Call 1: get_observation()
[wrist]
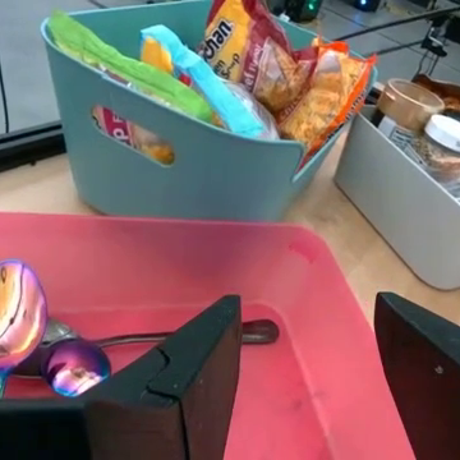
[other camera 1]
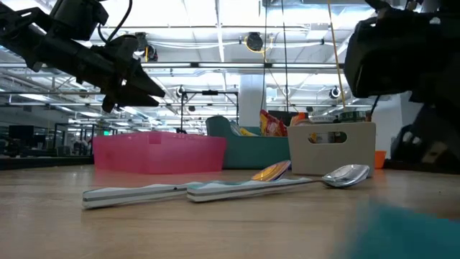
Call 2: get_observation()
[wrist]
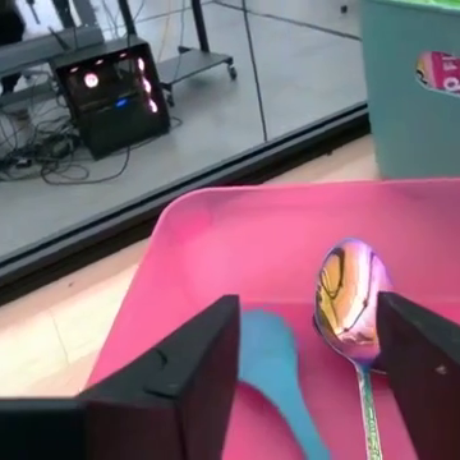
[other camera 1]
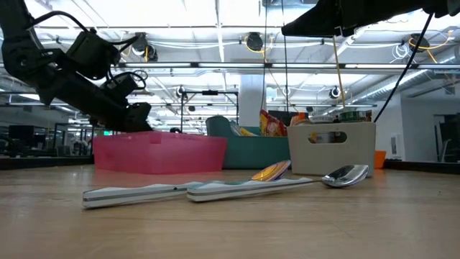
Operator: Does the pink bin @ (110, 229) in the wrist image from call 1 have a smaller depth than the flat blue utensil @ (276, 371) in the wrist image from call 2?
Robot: no
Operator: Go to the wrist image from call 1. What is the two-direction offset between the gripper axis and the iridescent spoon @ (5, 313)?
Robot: left: 13.5 centimeters, then down: 4.7 centimeters
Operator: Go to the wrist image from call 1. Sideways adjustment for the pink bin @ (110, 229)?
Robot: left: 9.4 centimeters
